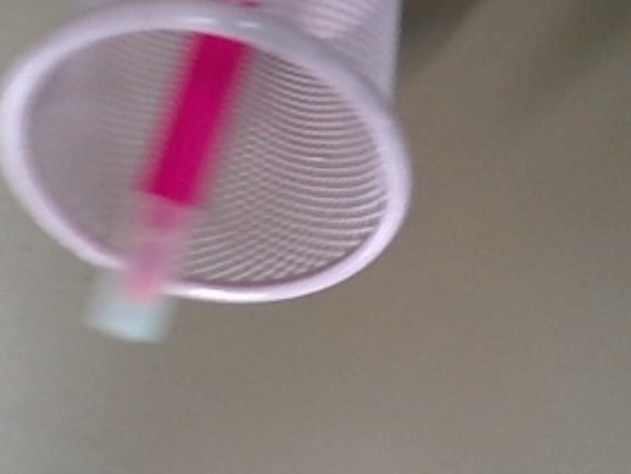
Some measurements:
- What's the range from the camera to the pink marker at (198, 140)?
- Its depth is about 20.6 centimetres.
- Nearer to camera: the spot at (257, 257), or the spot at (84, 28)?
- Should be the spot at (84, 28).
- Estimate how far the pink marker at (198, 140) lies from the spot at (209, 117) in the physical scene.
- Best guess: 0.6 centimetres.
